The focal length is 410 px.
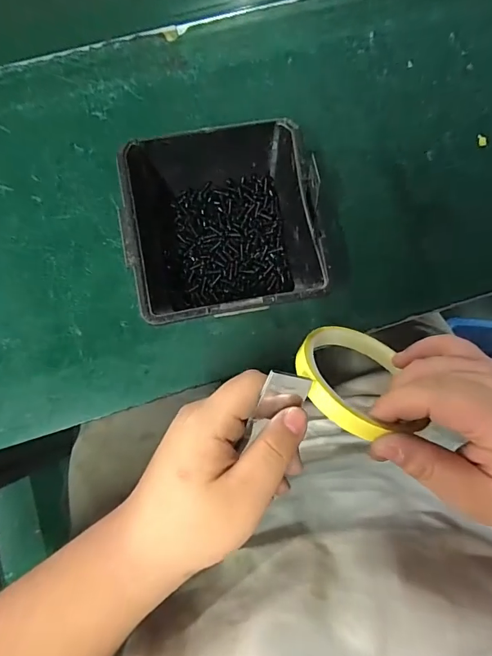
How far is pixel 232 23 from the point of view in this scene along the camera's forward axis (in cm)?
34.0

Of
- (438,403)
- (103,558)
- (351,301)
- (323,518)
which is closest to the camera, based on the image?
(438,403)

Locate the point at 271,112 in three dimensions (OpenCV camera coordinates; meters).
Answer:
(0.020, -0.174, 0.335)

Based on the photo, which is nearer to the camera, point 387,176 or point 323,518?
point 323,518

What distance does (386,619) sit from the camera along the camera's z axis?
22.2 cm

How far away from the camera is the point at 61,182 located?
0.320m

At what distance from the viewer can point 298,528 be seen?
28.7 cm

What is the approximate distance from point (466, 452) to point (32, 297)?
0.984ft

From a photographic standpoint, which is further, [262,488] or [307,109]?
[307,109]

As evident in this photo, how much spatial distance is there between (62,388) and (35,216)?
13.2 centimetres

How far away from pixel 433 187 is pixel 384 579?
288mm

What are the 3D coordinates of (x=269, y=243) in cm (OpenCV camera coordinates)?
(1.7, -6.2, 30.7)

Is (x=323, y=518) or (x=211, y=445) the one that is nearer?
(x=211, y=445)

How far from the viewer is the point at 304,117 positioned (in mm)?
335

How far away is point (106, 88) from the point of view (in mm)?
329

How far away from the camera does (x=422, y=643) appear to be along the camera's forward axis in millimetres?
210

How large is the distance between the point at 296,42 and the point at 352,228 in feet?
0.541

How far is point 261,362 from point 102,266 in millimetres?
141

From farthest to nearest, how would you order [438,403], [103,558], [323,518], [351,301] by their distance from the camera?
1. [351,301]
2. [323,518]
3. [103,558]
4. [438,403]

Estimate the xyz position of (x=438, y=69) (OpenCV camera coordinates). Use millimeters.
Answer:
(161, -216, 346)

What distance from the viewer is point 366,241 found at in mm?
331

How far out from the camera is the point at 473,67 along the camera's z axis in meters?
0.350

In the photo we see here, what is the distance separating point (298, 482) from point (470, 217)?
0.848 feet
